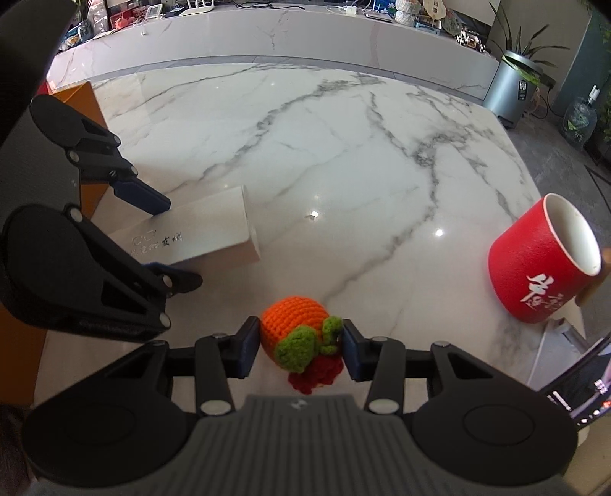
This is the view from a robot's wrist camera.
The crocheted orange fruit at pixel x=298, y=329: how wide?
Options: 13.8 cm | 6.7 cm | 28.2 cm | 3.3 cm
3.3 cm
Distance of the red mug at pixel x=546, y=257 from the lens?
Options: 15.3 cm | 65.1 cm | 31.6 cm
15.3 cm
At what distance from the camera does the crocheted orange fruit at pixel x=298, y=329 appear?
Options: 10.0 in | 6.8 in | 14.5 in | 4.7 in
4.7 in
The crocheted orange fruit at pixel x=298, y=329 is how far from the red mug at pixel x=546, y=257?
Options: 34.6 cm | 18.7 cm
18.7 cm
